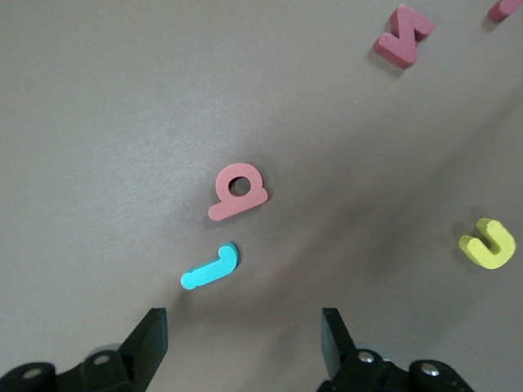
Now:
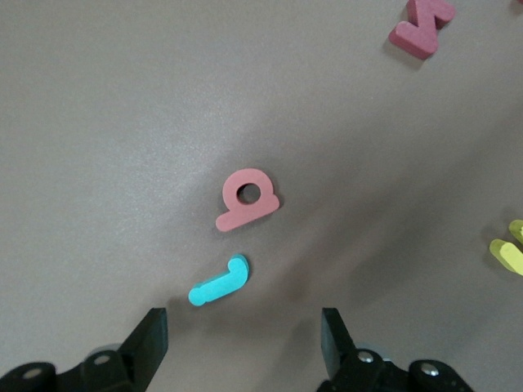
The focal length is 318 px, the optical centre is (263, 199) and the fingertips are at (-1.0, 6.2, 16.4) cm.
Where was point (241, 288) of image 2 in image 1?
[230, 274]
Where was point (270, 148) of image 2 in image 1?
[260, 144]
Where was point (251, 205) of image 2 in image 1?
[241, 197]
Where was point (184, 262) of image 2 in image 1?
[177, 249]
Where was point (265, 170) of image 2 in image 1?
[255, 165]
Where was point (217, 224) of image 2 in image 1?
[209, 214]
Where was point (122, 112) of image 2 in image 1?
[123, 106]
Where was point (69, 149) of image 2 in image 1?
[71, 139]
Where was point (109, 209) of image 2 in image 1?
[108, 197]
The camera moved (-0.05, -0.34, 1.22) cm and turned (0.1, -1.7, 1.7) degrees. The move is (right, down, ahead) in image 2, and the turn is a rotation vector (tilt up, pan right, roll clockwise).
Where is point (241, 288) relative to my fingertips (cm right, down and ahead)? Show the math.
In image 1: (230, 274)
Lens distortion: small
Without the rotation = (230, 274) rotated by (-0.1, 1.7, -1.7) degrees = (242, 275)
Shift in y = 275 - 288 = -13 px
Pixels from centre = 275 - 199 = 76 px
Depth = (focal length * move down - pixels from centre * move ahead) / shift = (318 * (-0.34) - 76 * 1.22) / (-13) = (-108.12 - 92.72) / (-13) = -200.84 / (-13) = 15.4 cm
Right of the camera = (x - centre x) * depth / focal length = (241 - 263) * 15.4 / 318 = -1.1 cm
Down from the camera = (y - centre y) * depth / focal length = (288 - 199) * 15.4 / 318 = 4.3 cm
Offset = (right, down, depth) - fingertips = (-1.1, 4.3, 15.4) - (-1.0, 6.2, 16.4) = (-0.1, -1.9, -1.0) cm
Between the fingers? no
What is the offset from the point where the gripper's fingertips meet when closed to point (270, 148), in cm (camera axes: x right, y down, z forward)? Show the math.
In image 1: (260, 144)
Lens distortion: small
Without the rotation = (260, 144) rotated by (-0.1, 1.7, -1.7) degrees = (268, 145)
Shift in y = 145 - 148 = -3 px, too small to triangulate
Estimated depth ≈ 15.9 cm
Right of the camera = (x - centre x) * depth / focal length = (270 - 263) * 15.9 / 318 = 0.3 cm
Down from the camera = (y - centre y) * depth / focal length = (148 - 199) * 15.9 / 318 = -2.5 cm
Offset = (right, down, depth) - fingertips = (0.3, -2.5, 15.9) - (-1.0, 6.2, 16.4) = (1.3, -8.7, -0.5) cm
Between the fingers? no
